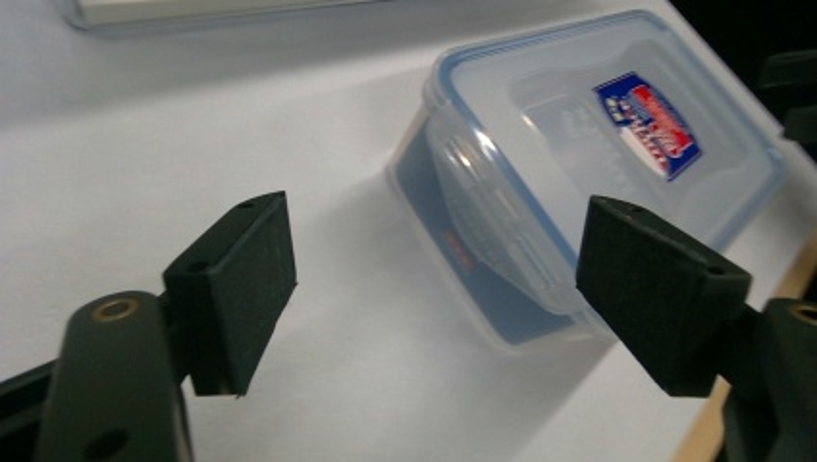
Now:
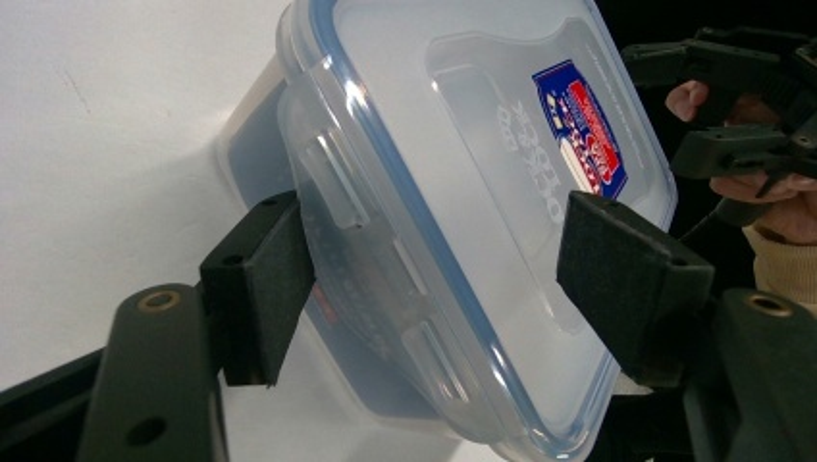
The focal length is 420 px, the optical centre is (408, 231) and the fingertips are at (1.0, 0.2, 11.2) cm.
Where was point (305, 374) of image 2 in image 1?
[447, 315]
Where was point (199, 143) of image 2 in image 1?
[377, 170]
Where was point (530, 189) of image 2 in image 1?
[592, 160]
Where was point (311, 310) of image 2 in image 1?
[451, 265]
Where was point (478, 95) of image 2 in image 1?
[548, 107]
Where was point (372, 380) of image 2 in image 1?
[501, 311]
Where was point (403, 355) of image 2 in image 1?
[515, 266]
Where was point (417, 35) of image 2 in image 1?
[503, 79]
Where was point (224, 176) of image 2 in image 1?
[395, 189]
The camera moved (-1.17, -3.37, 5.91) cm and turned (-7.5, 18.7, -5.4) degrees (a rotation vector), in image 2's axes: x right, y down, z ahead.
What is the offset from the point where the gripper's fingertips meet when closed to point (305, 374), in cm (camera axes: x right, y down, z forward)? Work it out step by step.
Match in image 1: (447, 315)
Lens distortion: small
Corrected for the turn = (447, 315) rotated by (7.5, -18.7, 5.4) degrees = (303, 257)
Parallax in y = 257 - 374 = -117 px
Pixels from centre = 257 - 231 = 26 px
Depth = (focal length × move down - pixels from centre × move ahead) / parallax = (420 × (-3.37) - 26 × 5.91) / (-117) = (-1415.4 - 153.66) / (-117) = -1569.06 / (-117) = 13.4 cm
Right of the camera = (x - centre x) × depth / focal length = (305 - 408) × 13.4 / 420 = -3.3 cm
Down from the camera = (y - centre y) × depth / focal length = (374 - 231) × 13.4 / 420 = 4.6 cm
From the fingertips = (right, down, depth) - fingertips = (-3.3, 4.6, 13.4) - (1.0, 0.2, 11.2) = (-4.3, 4.4, 2.2) cm
If I closed now, would that point be between the fingertips? no
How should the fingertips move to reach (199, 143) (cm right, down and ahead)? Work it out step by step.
Match in image 1: (377, 170)
Lens distortion: small
Corrected for the turn = (377, 170) rotated by (7.5, -18.7, 5.4) degrees = (237, 95)
Parallax in y = 95 - 143 = -48 px
Pixels from centre = 95 - 231 = -136 px
Depth = (focal length × move down - pixels from centre × move ahead) / parallax = (420 × (-3.37) - (-136) × 5.91) / (-48) = (-1415.4 - (-803.76)) / (-48) = -611.64 / (-48) = 12.7 cm
Right of the camera = (x - centre x) × depth / focal length = (199 - 408) × 12.7 / 420 = -6.3 cm
Down from the camera = (y - centre y) × depth / focal length = (143 - 231) × 12.7 / 420 = -2.7 cm
From the fingertips = (right, down, depth) - fingertips = (-6.3, -2.7, 12.7) - (1.0, 0.2, 11.2) = (-7.3, -2.9, 1.5) cm
If I closed now, would that point be between the fingertips? no
